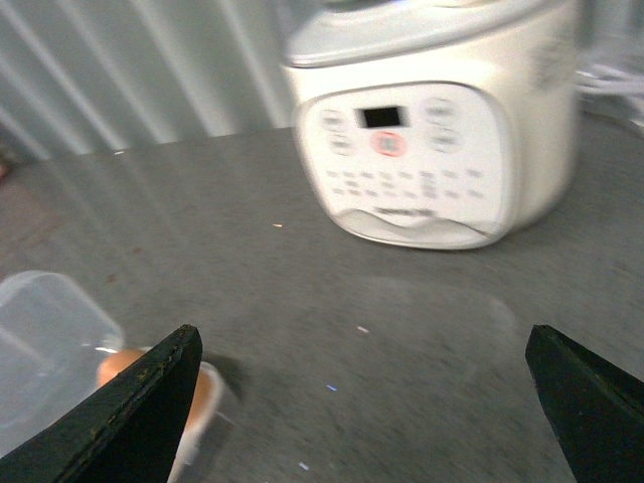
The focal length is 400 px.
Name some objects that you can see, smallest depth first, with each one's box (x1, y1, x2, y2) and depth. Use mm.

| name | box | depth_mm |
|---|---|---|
| white rice cooker | [273, 0, 580, 250] | 246 |
| orange and white object | [97, 349, 225, 483] | 258 |

